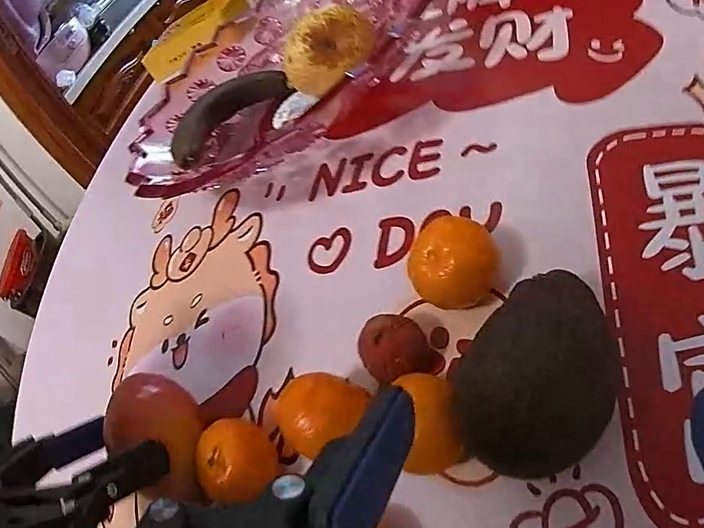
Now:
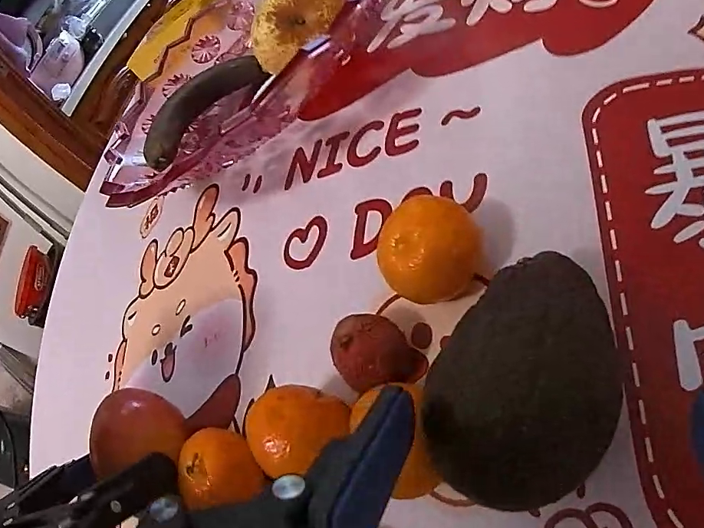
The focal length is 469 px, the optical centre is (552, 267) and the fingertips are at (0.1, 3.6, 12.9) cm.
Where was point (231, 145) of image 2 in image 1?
[266, 155]
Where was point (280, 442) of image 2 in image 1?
[313, 420]
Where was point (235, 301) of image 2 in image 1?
[256, 299]
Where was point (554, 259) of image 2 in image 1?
[564, 277]
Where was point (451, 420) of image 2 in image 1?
[469, 412]
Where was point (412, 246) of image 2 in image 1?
[441, 258]
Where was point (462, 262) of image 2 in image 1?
[483, 275]
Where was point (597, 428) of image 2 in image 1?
[597, 421]
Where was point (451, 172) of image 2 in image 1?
[469, 198]
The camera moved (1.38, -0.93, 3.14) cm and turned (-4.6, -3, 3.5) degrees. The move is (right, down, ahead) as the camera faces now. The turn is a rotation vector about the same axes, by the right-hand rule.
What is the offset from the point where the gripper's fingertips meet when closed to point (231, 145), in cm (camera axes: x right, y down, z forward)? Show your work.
Match in image 1: (266, 155)
Lens distortion: too large to triangulate
Depth by eye ~ 18.5 cm
Right of the camera ~ -15.8 cm
Down from the camera ~ -6.0 cm
From the fingertips = (right, down, depth) - fingertips = (-15.8, -6.0, 18.5) - (0.1, 3.6, 12.9) = (-15.9, -9.6, 5.6) cm
Is that point where the fingertips would close? no
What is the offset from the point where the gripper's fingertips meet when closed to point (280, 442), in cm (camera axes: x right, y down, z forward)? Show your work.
Match in image 1: (313, 420)
Lens distortion: too large to triangulate
Depth by eye ~ 13.4 cm
Right of the camera ~ -9.4 cm
Down from the camera ~ 6.0 cm
From the fingertips = (right, down, depth) - fingertips = (-9.4, 6.0, 13.4) - (0.1, 3.6, 12.9) = (-9.5, 2.4, 0.5) cm
Is that point where the fingertips would close? no
